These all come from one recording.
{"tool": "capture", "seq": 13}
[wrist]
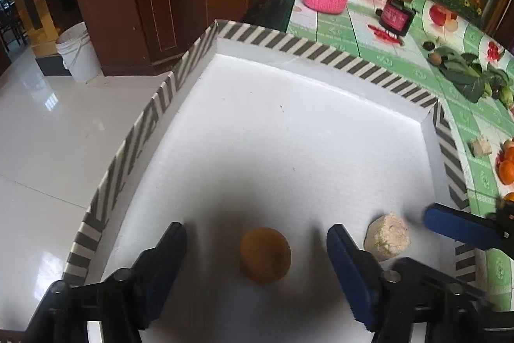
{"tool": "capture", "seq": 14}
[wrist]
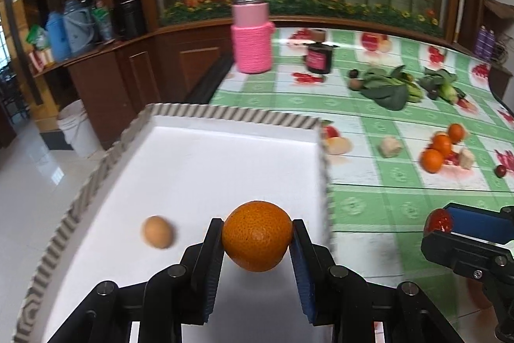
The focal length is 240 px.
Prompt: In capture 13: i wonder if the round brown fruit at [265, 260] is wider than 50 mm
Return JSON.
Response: {"estimate": false}

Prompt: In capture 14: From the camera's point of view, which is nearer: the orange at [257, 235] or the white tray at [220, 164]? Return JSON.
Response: {"estimate": "orange"}

